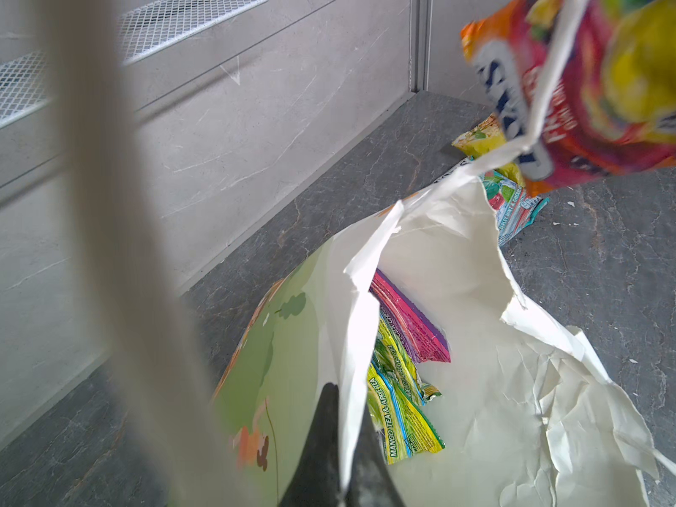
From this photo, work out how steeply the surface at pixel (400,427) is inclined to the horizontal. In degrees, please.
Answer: 39 deg
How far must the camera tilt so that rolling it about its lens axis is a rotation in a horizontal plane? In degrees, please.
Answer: 37 deg
